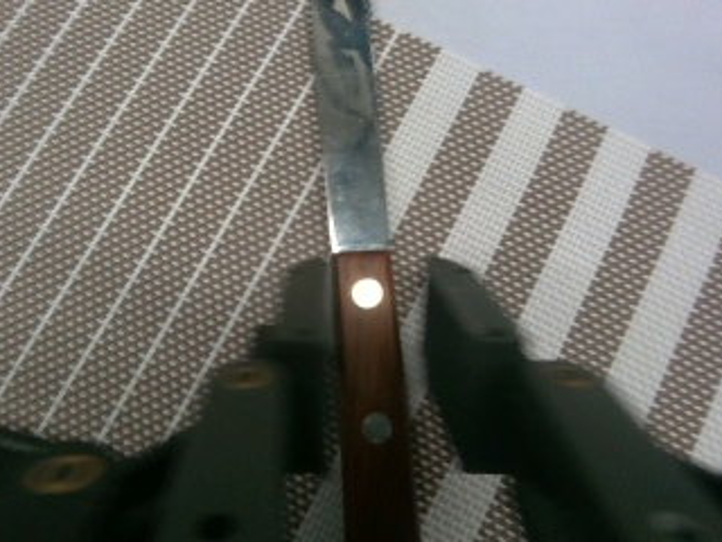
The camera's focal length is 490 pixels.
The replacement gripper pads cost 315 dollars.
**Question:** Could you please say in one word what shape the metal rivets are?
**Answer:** Round

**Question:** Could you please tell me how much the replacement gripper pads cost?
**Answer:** The replacement gripper pads cost 315 dollars.

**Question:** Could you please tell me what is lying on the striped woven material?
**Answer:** A metal utensil with a wooden handle is lying on it.

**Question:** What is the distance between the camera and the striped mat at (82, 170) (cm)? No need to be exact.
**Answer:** approx. 11 centimetres

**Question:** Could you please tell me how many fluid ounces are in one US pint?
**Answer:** There are 16 US fluid ounces in one US pint.

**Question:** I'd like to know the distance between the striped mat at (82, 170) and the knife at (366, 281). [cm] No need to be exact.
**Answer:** approx. 8 centimetres

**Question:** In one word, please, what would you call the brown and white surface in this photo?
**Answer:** Placemat

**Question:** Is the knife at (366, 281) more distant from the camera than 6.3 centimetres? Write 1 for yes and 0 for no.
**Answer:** 1

